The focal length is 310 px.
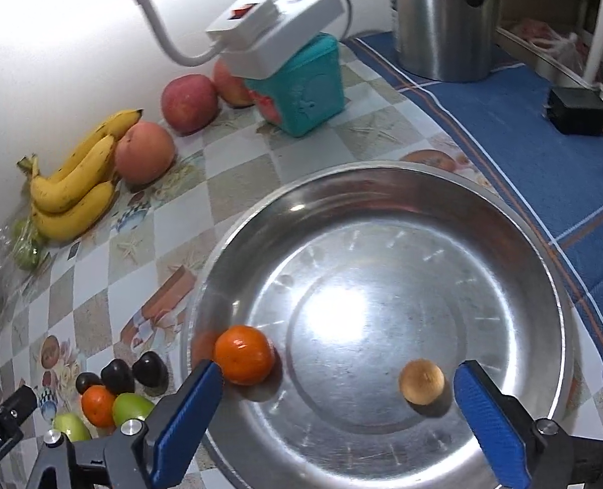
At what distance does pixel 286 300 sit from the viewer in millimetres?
205

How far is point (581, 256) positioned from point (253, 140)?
0.31 metres

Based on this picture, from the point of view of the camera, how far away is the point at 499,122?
0.779ft

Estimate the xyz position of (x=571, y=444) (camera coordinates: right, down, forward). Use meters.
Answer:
(0.067, 0.048, 0.042)

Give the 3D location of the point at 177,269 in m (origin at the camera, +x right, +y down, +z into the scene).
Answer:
(-0.105, 0.019, 0.245)

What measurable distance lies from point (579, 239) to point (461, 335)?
128mm

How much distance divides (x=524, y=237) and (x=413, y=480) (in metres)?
0.16

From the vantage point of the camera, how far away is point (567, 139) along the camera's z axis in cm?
20.9

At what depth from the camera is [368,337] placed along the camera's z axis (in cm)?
17.8

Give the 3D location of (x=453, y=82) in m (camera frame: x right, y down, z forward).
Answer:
(0.163, -0.189, 0.282)

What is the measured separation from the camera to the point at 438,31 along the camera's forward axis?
0.25 meters

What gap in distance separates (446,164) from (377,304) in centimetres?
13.1

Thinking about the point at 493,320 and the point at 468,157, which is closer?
the point at 493,320

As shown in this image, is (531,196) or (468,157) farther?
(468,157)

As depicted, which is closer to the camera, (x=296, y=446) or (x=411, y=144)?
(x=296, y=446)

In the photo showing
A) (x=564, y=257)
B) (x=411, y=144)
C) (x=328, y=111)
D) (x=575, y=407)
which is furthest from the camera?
(x=328, y=111)

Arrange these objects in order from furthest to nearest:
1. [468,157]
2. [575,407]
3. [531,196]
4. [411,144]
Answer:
[411,144]
[468,157]
[531,196]
[575,407]

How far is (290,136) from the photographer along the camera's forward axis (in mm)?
289

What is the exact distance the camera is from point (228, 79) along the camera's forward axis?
30.9 centimetres

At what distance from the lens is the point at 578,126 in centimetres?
20.0

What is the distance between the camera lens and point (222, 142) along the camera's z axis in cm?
31.6

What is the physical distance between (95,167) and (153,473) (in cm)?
35.0

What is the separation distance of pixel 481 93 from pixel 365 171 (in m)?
0.20
